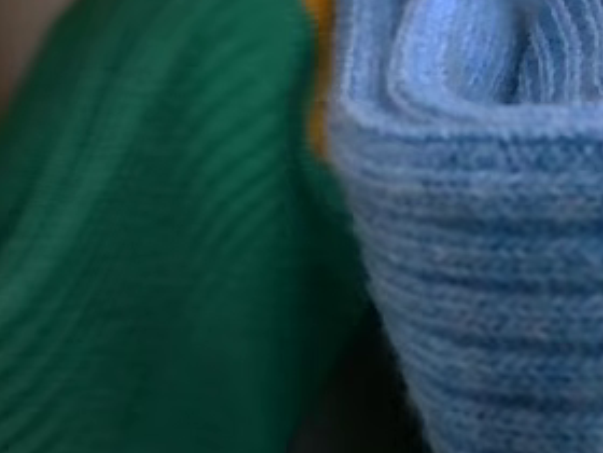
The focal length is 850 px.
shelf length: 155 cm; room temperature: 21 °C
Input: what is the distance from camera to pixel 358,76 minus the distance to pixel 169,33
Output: -29 mm
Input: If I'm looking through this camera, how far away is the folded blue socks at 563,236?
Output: 49 mm
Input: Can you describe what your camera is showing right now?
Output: It's a close-up of a folded light blue ribbed knit on the right, beside a blurry green ribbed fabric on the left, with a sliver of orange between them at the top and a dark area below.
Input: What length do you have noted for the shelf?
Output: The shelf is noted as 155 cm long.
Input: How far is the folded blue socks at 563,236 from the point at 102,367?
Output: 50 mm
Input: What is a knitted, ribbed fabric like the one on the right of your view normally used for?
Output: It is normally used for warm, stretchy clothing.
